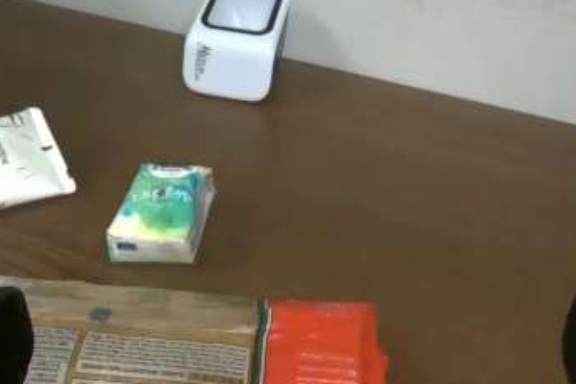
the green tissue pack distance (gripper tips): 254 mm
